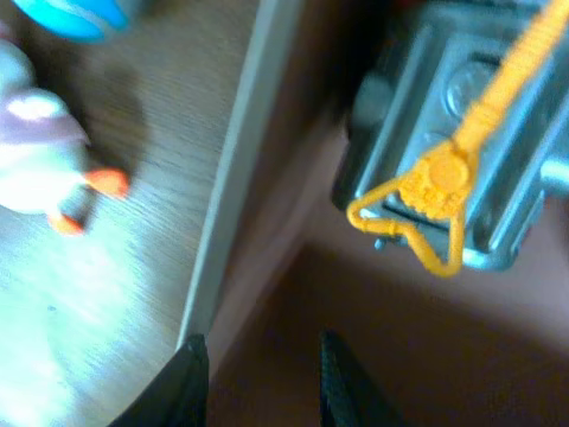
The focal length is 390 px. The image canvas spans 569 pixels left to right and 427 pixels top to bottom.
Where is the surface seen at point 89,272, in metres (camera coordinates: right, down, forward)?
(-0.122, 0.037, 0.230)

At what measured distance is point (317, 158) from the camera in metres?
0.166

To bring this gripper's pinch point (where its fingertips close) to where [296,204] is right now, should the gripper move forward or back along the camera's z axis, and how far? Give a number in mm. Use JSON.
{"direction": "forward", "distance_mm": 75}

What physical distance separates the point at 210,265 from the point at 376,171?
0.181 feet

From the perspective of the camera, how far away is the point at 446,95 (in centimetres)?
10.4

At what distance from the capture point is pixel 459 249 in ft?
0.340

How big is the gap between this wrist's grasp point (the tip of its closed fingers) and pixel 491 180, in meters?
0.074

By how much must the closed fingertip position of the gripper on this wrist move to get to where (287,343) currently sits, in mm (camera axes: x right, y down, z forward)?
(9, 29, 94)

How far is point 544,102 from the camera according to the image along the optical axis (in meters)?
0.095

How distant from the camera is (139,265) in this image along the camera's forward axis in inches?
8.44

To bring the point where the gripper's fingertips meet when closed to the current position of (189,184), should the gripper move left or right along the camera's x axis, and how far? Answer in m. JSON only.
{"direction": "left", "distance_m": 0.040}

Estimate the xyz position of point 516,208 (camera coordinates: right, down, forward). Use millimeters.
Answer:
(58, -1, 101)

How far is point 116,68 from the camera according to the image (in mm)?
194

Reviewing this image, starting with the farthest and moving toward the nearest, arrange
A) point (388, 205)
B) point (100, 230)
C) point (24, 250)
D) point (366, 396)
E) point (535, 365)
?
point (24, 250), point (100, 230), point (535, 365), point (388, 205), point (366, 396)

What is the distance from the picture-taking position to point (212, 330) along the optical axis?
0.410 ft

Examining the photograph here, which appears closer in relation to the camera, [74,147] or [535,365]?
[535,365]

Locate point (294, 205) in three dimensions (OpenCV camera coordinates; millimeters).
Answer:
(4, -3, 169)

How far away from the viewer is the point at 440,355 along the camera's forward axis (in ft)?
0.550

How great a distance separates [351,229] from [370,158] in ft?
0.186

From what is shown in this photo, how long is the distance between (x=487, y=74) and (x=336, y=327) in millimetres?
122

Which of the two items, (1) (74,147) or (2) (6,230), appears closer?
(1) (74,147)

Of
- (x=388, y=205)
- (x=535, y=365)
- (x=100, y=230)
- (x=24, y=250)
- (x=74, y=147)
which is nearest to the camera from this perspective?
(x=388, y=205)

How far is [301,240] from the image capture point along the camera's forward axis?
17.9 cm

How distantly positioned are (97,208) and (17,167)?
51 mm

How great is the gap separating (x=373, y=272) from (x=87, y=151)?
16.3 cm
